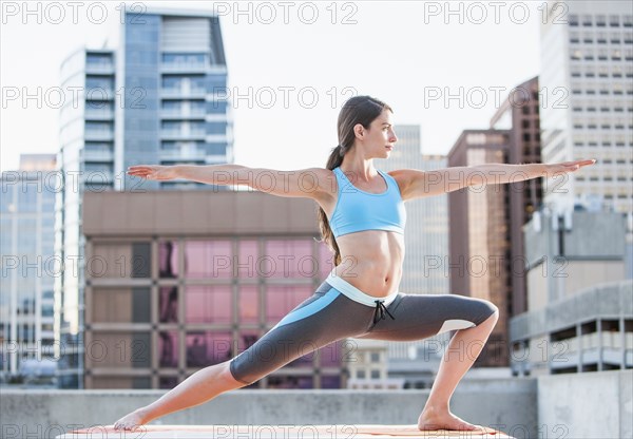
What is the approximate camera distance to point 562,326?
62844mm

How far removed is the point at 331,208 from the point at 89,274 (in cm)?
4864

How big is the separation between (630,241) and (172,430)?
7411 centimetres

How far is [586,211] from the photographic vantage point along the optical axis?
76.3 m

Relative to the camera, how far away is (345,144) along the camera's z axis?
220 inches

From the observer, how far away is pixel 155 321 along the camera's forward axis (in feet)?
168

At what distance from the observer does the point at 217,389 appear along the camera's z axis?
17.2 ft

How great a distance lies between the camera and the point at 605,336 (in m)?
55.2

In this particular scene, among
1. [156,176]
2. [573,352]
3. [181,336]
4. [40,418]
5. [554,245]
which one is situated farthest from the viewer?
[554,245]

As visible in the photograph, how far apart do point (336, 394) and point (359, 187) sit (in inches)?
215

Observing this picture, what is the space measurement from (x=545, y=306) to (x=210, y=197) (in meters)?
25.5

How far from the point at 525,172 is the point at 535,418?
585 centimetres

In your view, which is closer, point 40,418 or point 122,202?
point 40,418

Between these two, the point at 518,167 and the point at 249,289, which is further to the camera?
the point at 249,289

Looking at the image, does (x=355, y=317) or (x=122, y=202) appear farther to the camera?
(x=122, y=202)

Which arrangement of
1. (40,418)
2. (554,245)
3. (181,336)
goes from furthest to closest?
(554,245)
(181,336)
(40,418)

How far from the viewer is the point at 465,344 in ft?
18.2

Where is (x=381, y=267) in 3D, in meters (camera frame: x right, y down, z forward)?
(0.33, 0.24, 5.29)

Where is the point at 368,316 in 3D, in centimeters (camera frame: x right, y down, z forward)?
(26, 49, 528)

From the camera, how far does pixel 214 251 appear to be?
176ft

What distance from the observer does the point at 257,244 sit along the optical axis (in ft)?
173

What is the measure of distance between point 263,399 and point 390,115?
224 inches

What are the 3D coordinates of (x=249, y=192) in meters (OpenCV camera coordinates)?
(-3.47, -1.39, 54.28)
